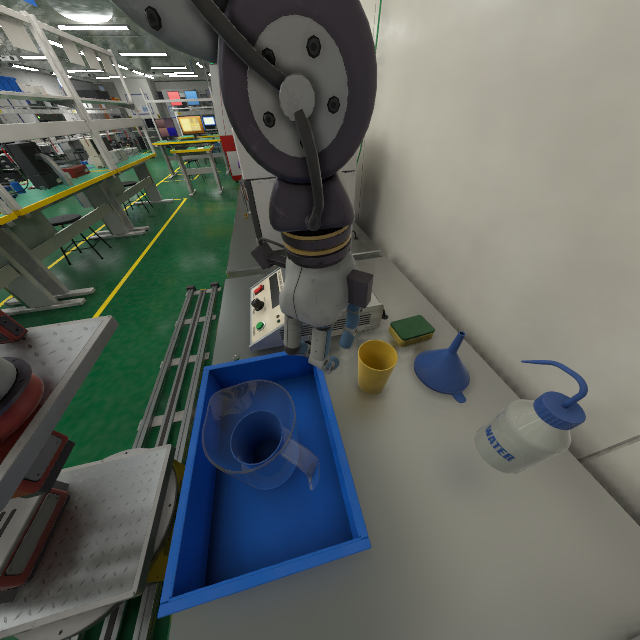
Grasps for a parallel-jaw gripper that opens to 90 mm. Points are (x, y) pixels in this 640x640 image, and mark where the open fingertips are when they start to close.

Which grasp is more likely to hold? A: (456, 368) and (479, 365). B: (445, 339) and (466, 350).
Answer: B

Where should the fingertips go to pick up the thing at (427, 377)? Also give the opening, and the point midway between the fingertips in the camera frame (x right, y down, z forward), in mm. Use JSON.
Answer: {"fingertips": [[443, 331], [470, 362]], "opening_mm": 81, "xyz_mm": [269, 51, 441]}

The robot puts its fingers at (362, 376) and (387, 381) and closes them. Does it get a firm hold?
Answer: No

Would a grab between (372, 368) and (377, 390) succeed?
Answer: Yes

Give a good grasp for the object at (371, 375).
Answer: [[353, 366], [394, 383]]

